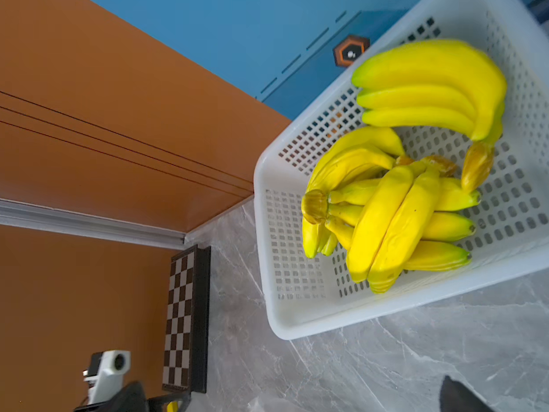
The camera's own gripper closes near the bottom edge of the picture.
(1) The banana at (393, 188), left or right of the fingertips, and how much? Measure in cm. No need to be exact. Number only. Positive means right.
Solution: 10
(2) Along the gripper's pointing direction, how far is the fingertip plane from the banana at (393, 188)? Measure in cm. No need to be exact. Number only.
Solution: 22
